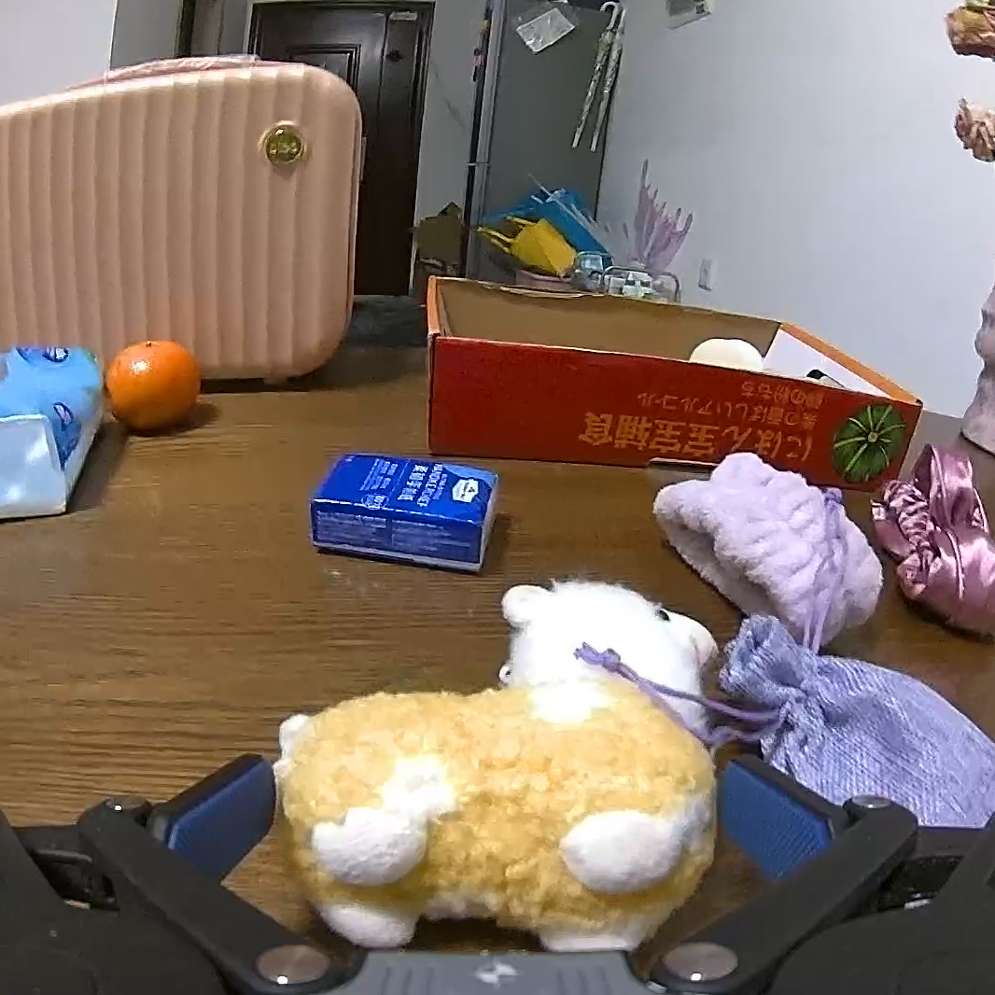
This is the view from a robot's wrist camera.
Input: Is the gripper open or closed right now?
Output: Open, around the plush toy
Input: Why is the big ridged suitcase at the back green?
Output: It isn't green; it's peachy pink.
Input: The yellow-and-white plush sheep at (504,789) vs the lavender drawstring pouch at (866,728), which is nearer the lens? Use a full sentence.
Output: Of the lavender drawstring pouch at (866,728) and the yellow-and-white plush sheep at (504,789), the one nearer the lens is the yellow-and-white plush sheep.
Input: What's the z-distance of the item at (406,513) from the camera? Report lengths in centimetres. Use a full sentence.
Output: The item at (406,513) appears at a camera distance of 28.0cm.
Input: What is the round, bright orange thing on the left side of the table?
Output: It looks like an orange or a mandarin.
